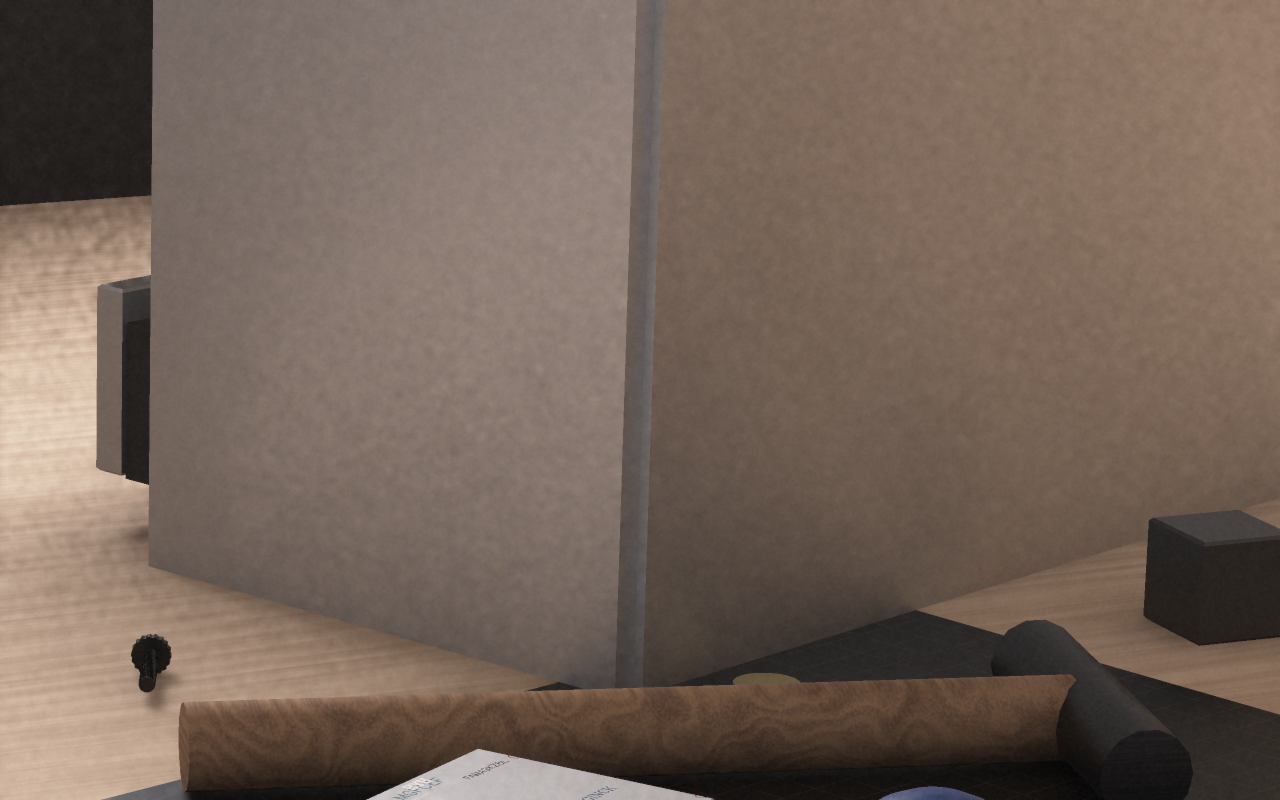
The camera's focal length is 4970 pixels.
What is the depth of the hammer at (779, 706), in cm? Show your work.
True size ≈ 26.9 cm
Opposite edges: (183, 702), (1148, 710)
Apparent size = sqrt((1148 - 183)^2 + (710 - 702)^2) = 965 px
Depth = focal length * true size / apparent size = 4970 * 26.9 / 965 = 138.5 cm
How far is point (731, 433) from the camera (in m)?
1.491
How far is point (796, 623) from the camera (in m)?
1.533
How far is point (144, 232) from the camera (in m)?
2.116
